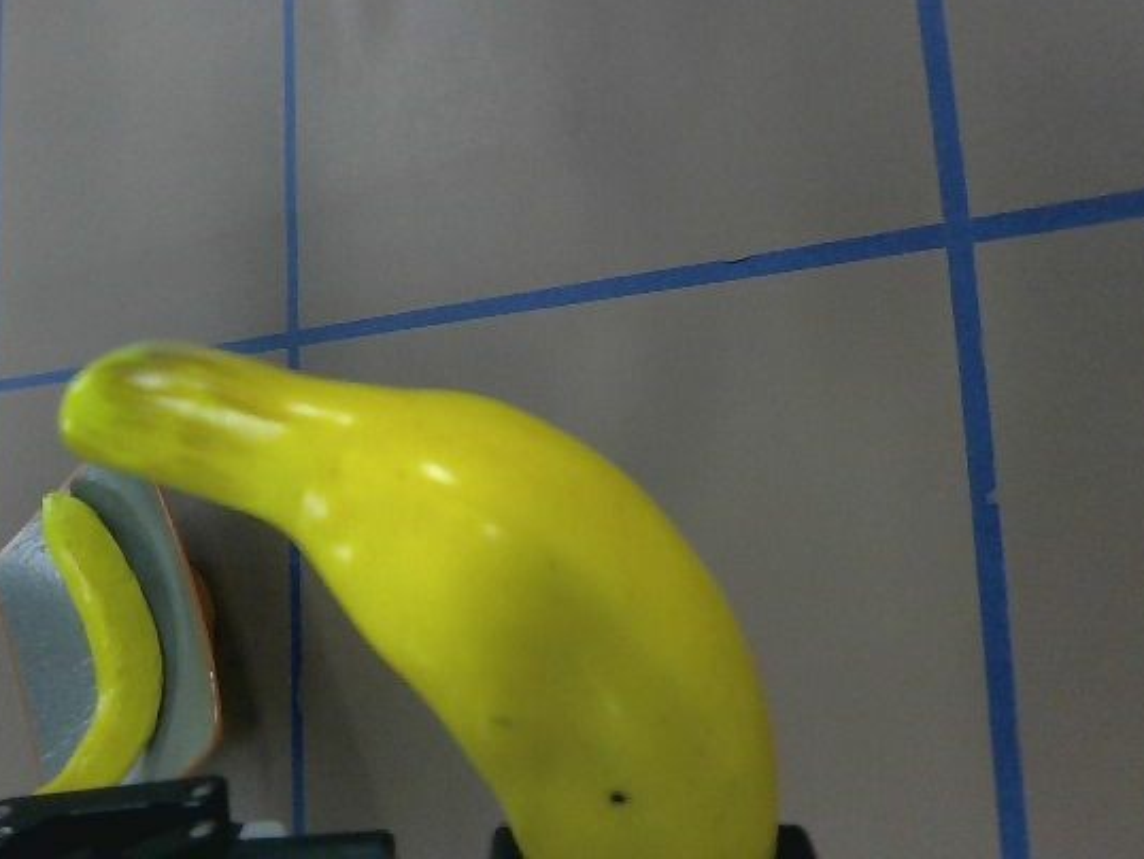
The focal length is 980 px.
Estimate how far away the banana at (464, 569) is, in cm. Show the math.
Actual size ≈ 3.8 cm
Edges: (386, 658), (578, 442)
Apparent size = sqrt((578 - 386)^2 + (658 - 442)^2) = 289 px
Depth = focal length * actual size / apparent size = 980 * 3.8 / 289 = 12.9 cm
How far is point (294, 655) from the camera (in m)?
0.590
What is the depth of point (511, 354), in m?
0.512
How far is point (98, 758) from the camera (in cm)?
55.8
